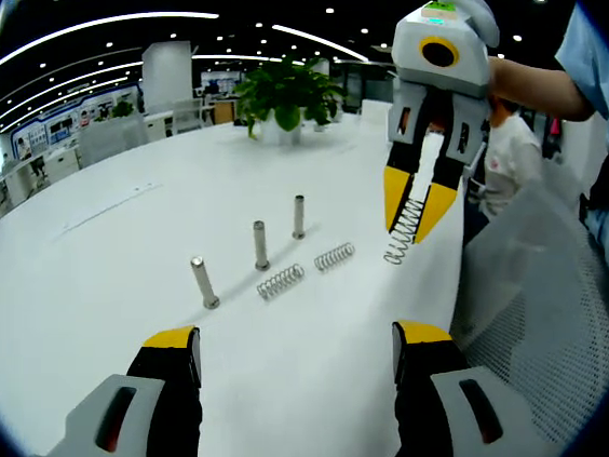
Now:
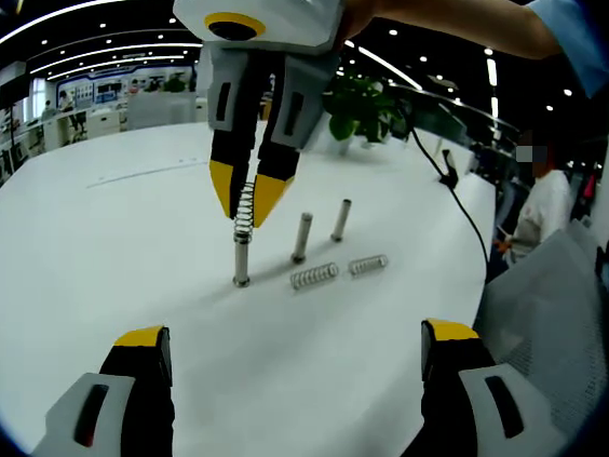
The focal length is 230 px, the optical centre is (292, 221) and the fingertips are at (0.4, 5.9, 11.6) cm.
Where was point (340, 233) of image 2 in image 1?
[301, 230]
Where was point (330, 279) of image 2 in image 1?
[297, 280]
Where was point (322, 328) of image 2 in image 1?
[297, 333]
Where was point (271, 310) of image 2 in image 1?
[245, 325]
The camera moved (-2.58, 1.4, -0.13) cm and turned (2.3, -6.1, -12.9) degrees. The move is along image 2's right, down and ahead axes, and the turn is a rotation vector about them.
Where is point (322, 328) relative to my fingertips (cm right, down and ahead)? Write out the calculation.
Same point in image 1: (297, 333)
Lens distortion: too large to triangulate
Estimated depth ≈ 18.9 cm
Right of the camera ≈ 2.7 cm
Down from the camera ≈ 9.6 cm
From the fingertips = (right, down, depth) - fingertips = (2.7, 9.6, 18.9) - (0.4, 5.9, 11.6) = (2.3, 3.7, 7.3) cm
Between the fingers? no
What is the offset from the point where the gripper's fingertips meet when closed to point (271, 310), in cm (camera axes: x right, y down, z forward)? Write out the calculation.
Same point in image 1: (245, 325)
Lens distortion: too large to triangulate
Estimated depth ≈ 19.9 cm
Right of the camera ≈ -1.9 cm
Down from the camera ≈ 8.2 cm
From the fingertips = (right, down, depth) - fingertips = (-1.9, 8.2, 19.9) - (0.4, 5.9, 11.6) = (-2.3, 2.3, 8.3) cm
Between the fingers? no
